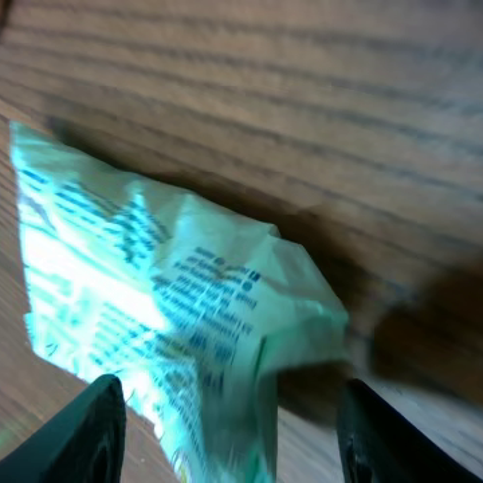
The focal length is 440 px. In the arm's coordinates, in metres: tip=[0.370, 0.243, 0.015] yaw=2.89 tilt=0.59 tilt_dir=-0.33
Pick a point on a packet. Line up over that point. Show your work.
Packet: pixel (184, 303)
Where the gripper would land: (240, 399)
Gap right in the picture ≈ -0.012 m
Gap up in the picture ≈ 0.022 m
Picture right, in the arm's axes = (cos(yaw), sin(yaw)) = (cos(2.89), sin(2.89)) = (-0.969, 0.249)
Picture up, in the arm's axes = (-sin(yaw), cos(yaw)) = (-0.249, -0.969)
Move = gap right × picture right + gap up × picture up = -0.012 × (-0.969, 0.249) + 0.022 × (-0.249, -0.969) = (0.006, -0.024) m
Target = tip + move = (0.370, 0.243) + (0.006, -0.024) = (0.376, 0.219) m
Distance to move = √(0.006² + (-0.024)²) = 0.025 m
Lined up before the move (within 0.02 m)? 0.025 ≥ 0.02, so no
